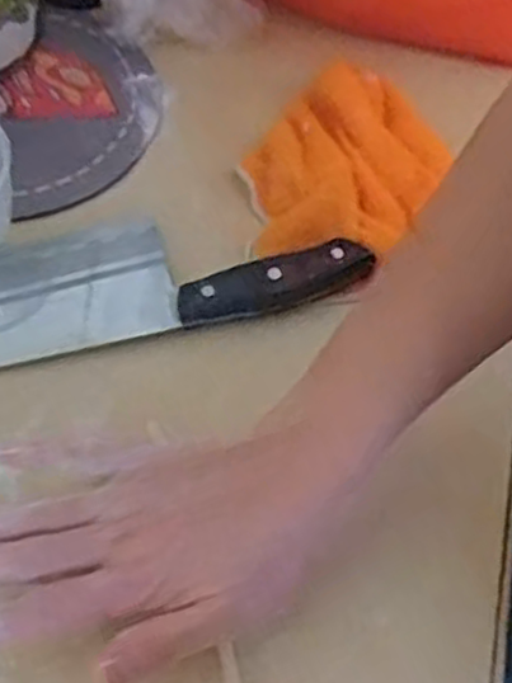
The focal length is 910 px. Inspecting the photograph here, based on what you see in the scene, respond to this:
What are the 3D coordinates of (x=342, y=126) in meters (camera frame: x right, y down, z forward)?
(0.054, -0.133, 0.567)

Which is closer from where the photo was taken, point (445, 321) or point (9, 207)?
point (445, 321)

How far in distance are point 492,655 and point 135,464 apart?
0.183 metres

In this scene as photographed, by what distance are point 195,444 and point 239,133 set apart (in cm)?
24.3

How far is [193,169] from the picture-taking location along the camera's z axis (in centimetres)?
56.3

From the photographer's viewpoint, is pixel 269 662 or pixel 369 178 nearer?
pixel 269 662

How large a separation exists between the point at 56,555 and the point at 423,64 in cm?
40.4

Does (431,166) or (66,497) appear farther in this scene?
(431,166)

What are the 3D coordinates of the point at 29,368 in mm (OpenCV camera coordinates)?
(-120, 15, 480)

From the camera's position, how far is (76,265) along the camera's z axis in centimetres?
51.0

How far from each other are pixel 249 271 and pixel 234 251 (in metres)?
0.026

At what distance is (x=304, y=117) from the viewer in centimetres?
57.1

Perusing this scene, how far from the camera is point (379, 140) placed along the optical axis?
21.92 inches

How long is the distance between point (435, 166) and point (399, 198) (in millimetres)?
31

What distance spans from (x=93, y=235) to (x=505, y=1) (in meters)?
0.296

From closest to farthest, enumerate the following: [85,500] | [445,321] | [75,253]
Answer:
[445,321]
[85,500]
[75,253]

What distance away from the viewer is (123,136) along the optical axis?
57.7 centimetres

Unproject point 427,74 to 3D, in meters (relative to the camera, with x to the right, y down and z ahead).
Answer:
(0.112, -0.174, 0.597)

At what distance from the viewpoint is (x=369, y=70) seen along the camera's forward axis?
1.959 feet

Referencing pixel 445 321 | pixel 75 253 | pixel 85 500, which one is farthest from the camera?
pixel 75 253

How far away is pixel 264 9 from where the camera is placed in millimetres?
619

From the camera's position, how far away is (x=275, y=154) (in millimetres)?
559

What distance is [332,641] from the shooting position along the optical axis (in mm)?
385
